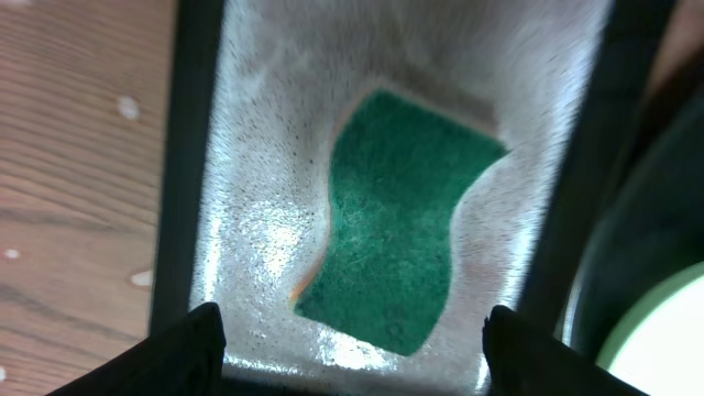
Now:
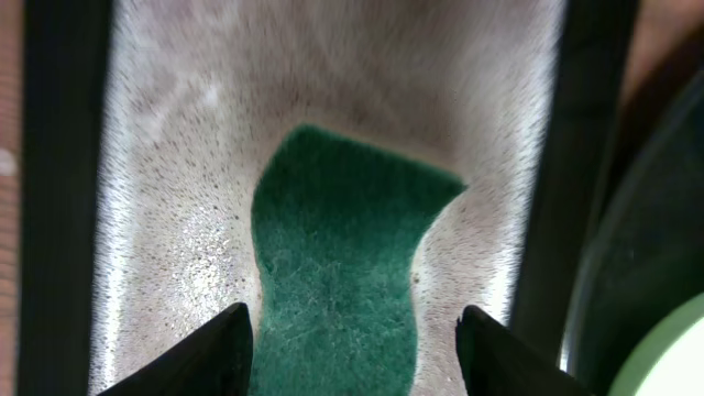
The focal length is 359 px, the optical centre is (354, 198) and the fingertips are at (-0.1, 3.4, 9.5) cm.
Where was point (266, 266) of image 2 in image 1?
[338, 203]
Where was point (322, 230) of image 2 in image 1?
[388, 177]
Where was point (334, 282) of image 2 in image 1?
[392, 220]
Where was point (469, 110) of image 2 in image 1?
[516, 87]
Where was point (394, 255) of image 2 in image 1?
[441, 204]
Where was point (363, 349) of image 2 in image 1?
[409, 277]
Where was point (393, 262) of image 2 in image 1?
[440, 209]
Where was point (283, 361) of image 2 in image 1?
[344, 279]
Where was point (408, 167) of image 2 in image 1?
[462, 132]
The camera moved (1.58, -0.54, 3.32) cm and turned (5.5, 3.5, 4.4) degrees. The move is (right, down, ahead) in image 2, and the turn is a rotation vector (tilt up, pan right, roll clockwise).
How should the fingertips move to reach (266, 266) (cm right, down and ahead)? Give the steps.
In image 1: (338, 203)
Lens distortion: small
With the camera's turn undone = (338, 203) rotated by (-5.5, -3.5, -4.4) degrees = (318, 240)
Shift in x = 318 − 266 = 52 px
Pixels from centre = 318 − 354 = -36 px
Depth = (focal length × move right − pixels from centre × move ahead) / shift = (359 × 1.58 − (-36) × 3.32) / 52 = (567.22 − (-119.52)) / 52 = 686.74 / 52 = 13.2 cm
Right of the camera = (x − centre x) × depth / focal length = (266 − 354) × 13.2 / 359 = -3.2 cm
Down from the camera = (y − centre y) × depth / focal length = (266 − 198) × 13.2 / 359 = 2.5 cm
Offset = (right, down, depth) − fingertips = (-3.2, 2.5, 13.2) − (-0.1, 3.4, 9.5) = (-3.1, -0.9, 3.7) cm
Is that point where the fingertips would close? no
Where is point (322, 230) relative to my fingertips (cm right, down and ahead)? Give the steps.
In image 1: (388, 177)
Lens distortion: small
With the camera's turn undone = (388, 177) rotated by (-5.5, -3.5, -4.4) degrees = (366, 210)
Shift in x = 366 − 322 = 44 px
Pixels from centre = 366 − 354 = 12 px
Depth = (focal length × move right − pixels from centre × move ahead) / shift = (359 × 1.58 − 12 × 3.32) / 44 = (567.22 − 39.84) / 44 = 527.38 / 44 = 12.0 cm
Right of the camera = (x − centre x) × depth / focal length = (322 − 354) × 12.0 / 359 = -1.1 cm
Down from the camera = (y − centre y) × depth / focal length = (230 − 198) × 12.0 / 359 = 1.1 cm
Offset = (right, down, depth) − fingertips = (-1.1, 1.1, 12.0) − (-0.1, 3.4, 9.5) = (-1.0, -2.3, 2.5) cm
Is that point where the fingertips would close? no
